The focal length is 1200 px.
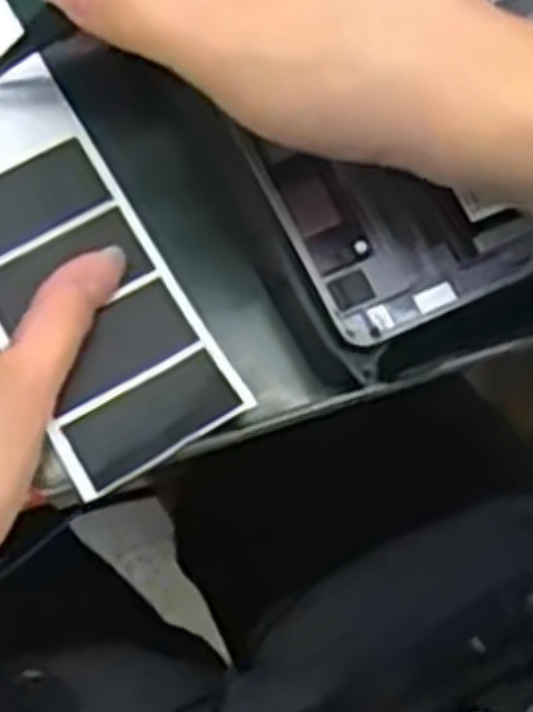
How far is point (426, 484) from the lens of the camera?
0.588m

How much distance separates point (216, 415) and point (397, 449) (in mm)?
253

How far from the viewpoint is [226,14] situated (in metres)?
0.296

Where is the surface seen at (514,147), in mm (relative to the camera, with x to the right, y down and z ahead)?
(60, -51, 304)

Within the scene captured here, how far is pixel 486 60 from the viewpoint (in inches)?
11.89

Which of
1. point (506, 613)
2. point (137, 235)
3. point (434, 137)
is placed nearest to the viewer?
point (434, 137)

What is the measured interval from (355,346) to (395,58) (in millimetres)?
83

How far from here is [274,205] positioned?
1.146ft

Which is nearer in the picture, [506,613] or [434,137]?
[434,137]

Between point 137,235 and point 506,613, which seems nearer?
point 137,235

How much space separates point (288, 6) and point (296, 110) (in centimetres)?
2.5

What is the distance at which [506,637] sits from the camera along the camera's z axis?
0.476m

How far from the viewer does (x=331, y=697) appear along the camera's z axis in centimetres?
48.4

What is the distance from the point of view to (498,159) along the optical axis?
0.305 meters

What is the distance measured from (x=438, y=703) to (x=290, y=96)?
0.259 m

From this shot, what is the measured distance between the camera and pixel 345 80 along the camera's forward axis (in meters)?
0.298

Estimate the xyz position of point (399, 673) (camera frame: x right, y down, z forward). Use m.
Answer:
(0.052, 0.127, 0.484)

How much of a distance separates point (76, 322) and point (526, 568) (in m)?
0.251

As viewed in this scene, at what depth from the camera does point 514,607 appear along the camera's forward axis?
0.489 meters

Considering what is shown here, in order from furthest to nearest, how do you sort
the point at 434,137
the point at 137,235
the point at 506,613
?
the point at 506,613
the point at 137,235
the point at 434,137

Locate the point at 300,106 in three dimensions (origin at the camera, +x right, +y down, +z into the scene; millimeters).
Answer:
(8, -62, 302)

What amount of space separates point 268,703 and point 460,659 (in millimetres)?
80
